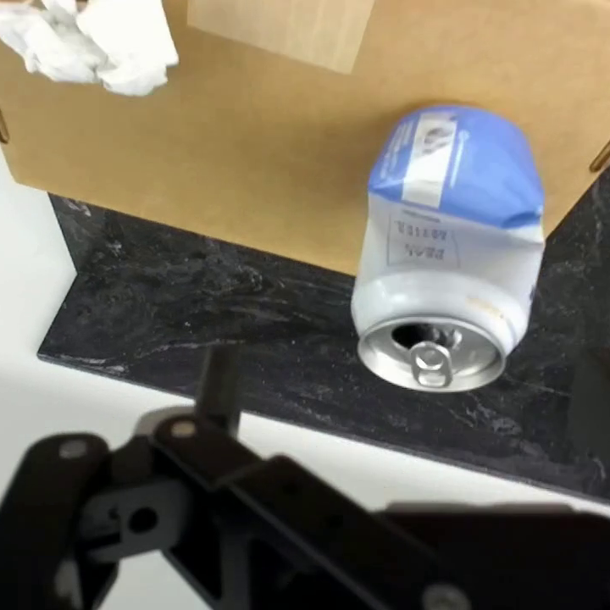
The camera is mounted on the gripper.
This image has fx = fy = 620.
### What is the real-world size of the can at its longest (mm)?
121

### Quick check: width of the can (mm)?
69

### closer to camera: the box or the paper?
paper

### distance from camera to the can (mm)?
228

